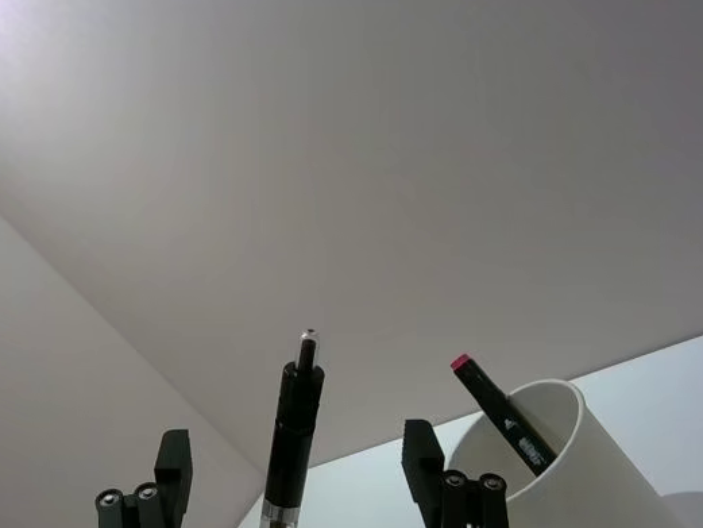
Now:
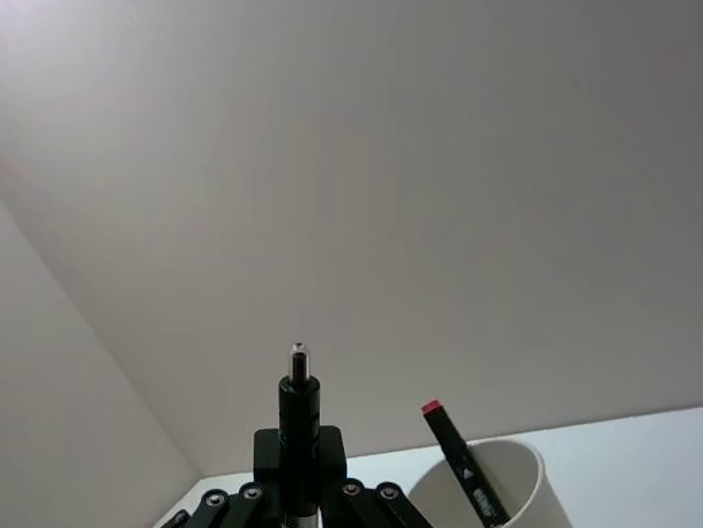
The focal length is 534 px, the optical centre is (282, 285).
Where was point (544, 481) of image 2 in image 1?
[586, 415]
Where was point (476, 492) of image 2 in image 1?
[522, 441]
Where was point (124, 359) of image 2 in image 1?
[174, 376]
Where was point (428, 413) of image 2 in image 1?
[458, 369]
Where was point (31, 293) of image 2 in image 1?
[75, 328]
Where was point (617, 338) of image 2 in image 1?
[655, 258]
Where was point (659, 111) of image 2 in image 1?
[648, 7]
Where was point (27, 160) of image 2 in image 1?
[46, 202]
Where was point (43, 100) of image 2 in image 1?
[48, 142]
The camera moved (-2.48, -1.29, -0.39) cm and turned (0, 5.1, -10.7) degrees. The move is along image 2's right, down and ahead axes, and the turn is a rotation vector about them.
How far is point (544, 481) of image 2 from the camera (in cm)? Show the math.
Match in image 1: (586, 415)
Lens distortion: small
Corrected for the turn = (586, 415) rotated by (0, -5.1, 10.7) degrees = (499, 457)
Parallax in x = 499 - 544 = -45 px
Pixels from centre = 499 - 282 = 217 px
Depth = (focal length * move right - pixels from centre * move ahead) / parallax = (534 * (-2.48) - 217 * (-0.39)) / (-45) = (-1324.32 - (-84.63)) / (-45) = -1239.69 / (-45) = 27.5 cm
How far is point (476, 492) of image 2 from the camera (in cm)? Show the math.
Match in image 1: (522, 441)
Lens distortion: small
Corrected for the turn = (522, 441) rotated by (0, -5.1, 10.7) degrees = (436, 472)
Parallax in x = 436 - 476 = -40 px
Pixels from centre = 436 - 282 = 154 px
Depth = (focal length * move right - pixels from centre * move ahead) / parallax = (534 * (-2.48) - 154 * (-0.39)) / (-40) = (-1324.32 - (-60.06)) / (-40) = -1264.26 / (-40) = 31.6 cm
